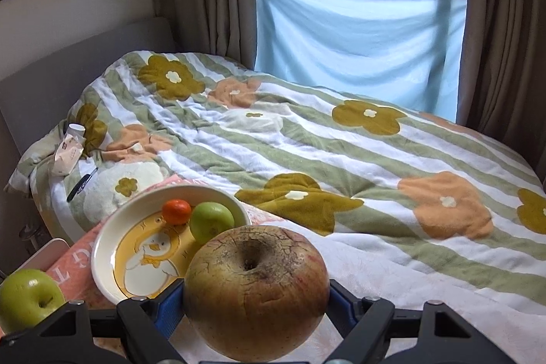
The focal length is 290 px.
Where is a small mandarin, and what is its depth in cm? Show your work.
Location: (177, 211)
Opposite edges: (176, 199), (176, 226)
Span in the image = 226 - 199 = 27 px
Real span ≈ 3.6 cm
Depth = focal length × real span / span in the image = 290 × 3.6 / 27 = 38.7 cm
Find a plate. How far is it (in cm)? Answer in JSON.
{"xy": [107, 248], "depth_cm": 34.4}
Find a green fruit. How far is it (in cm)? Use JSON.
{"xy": [211, 221], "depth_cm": 32.8}
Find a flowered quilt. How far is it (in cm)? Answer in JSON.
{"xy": [327, 152], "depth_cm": 84.6}
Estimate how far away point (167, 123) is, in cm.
106.1
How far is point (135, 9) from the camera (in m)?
1.281
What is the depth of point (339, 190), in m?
0.731
